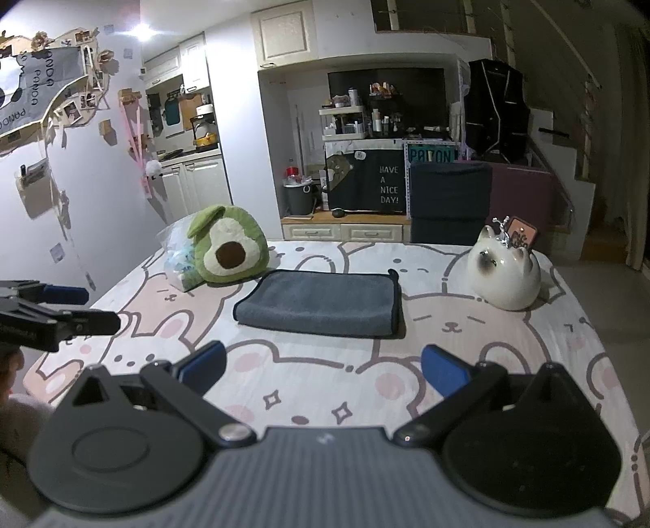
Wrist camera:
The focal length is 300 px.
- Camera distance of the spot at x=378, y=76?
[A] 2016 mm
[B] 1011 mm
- [A] 2016 mm
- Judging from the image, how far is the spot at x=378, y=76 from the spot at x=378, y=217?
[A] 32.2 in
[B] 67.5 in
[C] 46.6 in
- [C] 46.6 in
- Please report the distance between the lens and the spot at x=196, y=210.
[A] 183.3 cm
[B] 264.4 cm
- [B] 264.4 cm
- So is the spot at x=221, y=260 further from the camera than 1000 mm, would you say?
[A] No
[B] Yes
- [A] No
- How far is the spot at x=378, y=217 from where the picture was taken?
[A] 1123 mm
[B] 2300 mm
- [B] 2300 mm
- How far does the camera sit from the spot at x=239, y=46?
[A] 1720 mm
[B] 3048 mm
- [A] 1720 mm
